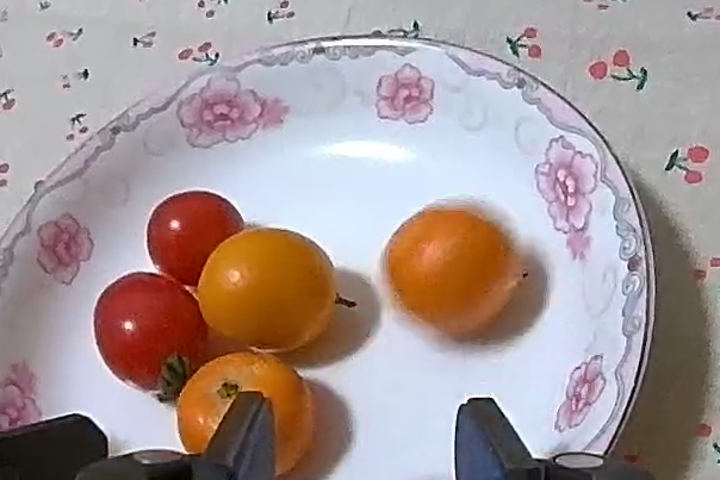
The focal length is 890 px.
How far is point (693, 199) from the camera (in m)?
0.245
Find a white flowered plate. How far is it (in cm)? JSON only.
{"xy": [328, 138], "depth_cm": 28.1}
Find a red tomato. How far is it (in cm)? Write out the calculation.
Position in the image: (188, 224)
Edges: (157, 267), (217, 195)
Size in pixels = sqrt((217 - 157)^2 + (267 - 195)^2) = 94 px
Physical size ≈ 2.7 cm
Depth = focal length * physical size / size in pixels = 890 * 2.7 / 94 = 25.6 cm
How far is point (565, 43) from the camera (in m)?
0.286
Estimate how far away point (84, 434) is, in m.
0.180
